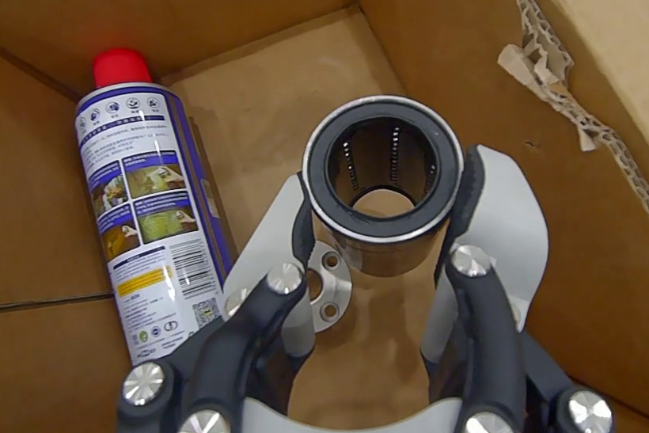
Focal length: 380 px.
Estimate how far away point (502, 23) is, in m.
0.135
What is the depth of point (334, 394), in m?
0.235
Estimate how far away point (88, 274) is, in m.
0.197
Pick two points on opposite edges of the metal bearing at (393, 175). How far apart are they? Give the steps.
True size ~ 4.7 cm
Endpoints: (323, 224), (454, 133)
Size in the image = sqrt((454 - 323)**2 + (224 - 133)**2) = 160 px
